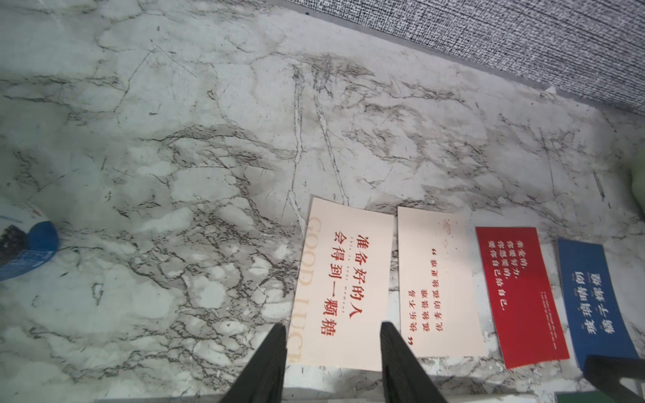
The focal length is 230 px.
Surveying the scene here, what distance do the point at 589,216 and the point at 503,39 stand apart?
271 millimetres

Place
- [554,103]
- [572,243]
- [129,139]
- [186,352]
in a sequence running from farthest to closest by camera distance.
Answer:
[554,103], [572,243], [129,139], [186,352]

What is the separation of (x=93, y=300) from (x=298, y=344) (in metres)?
0.161

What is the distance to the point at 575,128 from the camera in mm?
360

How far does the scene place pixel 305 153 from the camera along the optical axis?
0.242 m

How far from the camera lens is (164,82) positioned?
0.225 meters

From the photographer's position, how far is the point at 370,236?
9.24 inches

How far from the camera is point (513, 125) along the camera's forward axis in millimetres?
330

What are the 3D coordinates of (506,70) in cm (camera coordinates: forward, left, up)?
(37.4, -29.3, 21.0)

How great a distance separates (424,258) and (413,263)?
0.016 metres

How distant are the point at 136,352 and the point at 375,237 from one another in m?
0.217

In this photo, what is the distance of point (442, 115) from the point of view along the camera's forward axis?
0.993ft

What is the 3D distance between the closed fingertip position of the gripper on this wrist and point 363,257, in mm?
137

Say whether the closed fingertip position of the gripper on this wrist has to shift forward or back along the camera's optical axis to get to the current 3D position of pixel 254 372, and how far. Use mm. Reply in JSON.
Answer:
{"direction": "back", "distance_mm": 28}

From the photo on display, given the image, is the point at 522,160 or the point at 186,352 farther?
the point at 522,160

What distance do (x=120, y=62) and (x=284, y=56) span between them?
0.528 feet

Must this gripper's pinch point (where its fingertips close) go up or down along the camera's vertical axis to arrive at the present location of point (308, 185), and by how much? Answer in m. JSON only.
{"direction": "up", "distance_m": 0.070}

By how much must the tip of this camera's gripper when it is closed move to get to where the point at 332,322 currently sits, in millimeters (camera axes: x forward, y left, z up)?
(111, -3, -50)

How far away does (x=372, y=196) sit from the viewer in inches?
9.76

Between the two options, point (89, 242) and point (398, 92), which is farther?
point (398, 92)

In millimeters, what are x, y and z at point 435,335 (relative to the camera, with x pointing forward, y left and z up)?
(224, -106, -121)

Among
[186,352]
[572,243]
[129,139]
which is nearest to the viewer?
[186,352]

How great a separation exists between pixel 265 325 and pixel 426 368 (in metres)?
0.157

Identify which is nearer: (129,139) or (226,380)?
(226,380)

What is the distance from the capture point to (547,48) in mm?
342

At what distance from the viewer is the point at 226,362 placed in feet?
0.592

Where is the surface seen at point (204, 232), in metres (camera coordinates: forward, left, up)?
(0.200, 0.111, -0.022)
